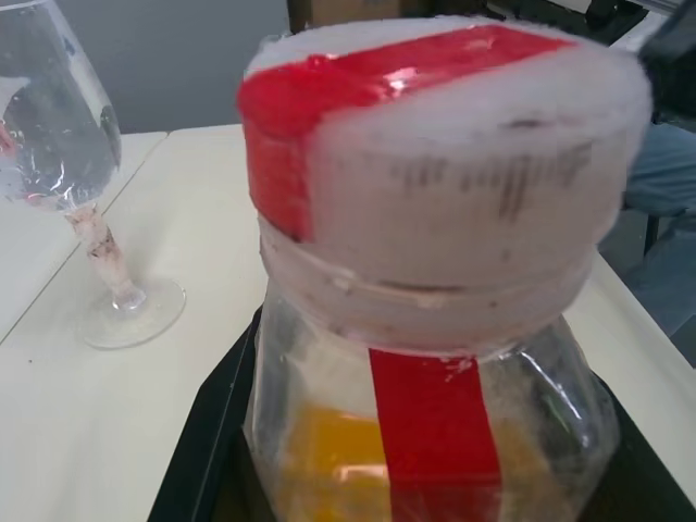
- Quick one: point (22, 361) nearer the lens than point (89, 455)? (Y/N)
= N
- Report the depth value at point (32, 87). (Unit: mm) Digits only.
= 193
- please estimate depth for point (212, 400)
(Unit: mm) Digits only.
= 68
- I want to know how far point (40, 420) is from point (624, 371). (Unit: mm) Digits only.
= 328
